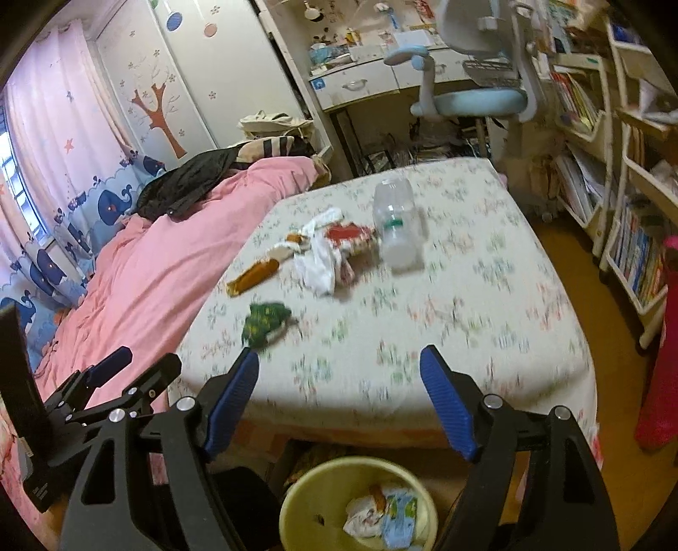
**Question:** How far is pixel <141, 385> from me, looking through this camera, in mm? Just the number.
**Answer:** 118

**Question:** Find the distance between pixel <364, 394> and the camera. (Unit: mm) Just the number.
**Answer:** 200

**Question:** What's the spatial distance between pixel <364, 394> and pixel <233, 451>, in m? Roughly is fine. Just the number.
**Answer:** 0.34

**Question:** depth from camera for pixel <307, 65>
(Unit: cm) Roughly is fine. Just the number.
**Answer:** 101

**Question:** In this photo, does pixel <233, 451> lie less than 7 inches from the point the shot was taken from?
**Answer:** No

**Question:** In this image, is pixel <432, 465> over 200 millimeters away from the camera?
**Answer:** Yes

